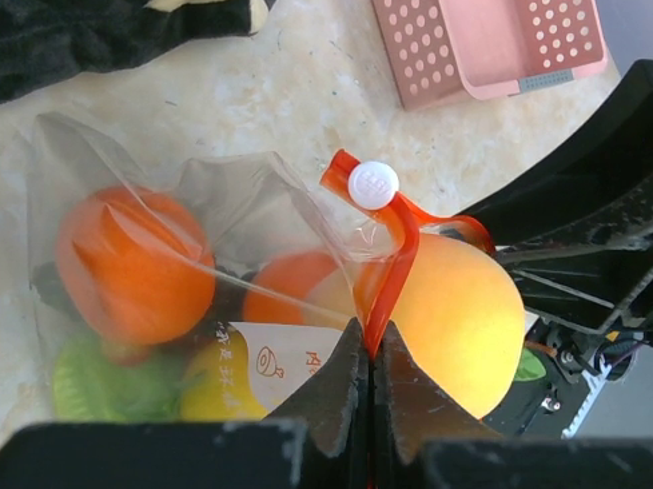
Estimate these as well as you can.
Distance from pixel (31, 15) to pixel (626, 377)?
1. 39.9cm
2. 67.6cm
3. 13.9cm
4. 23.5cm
2
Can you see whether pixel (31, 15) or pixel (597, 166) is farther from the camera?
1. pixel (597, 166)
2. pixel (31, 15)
2
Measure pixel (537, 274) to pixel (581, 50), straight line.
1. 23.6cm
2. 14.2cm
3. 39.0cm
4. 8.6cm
3
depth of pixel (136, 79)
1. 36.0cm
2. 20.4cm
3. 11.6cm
1
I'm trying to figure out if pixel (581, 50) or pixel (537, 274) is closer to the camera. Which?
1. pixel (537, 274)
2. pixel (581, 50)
1
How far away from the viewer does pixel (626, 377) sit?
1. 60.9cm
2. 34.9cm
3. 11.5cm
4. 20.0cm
1
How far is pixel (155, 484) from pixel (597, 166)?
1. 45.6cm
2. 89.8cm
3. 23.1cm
3
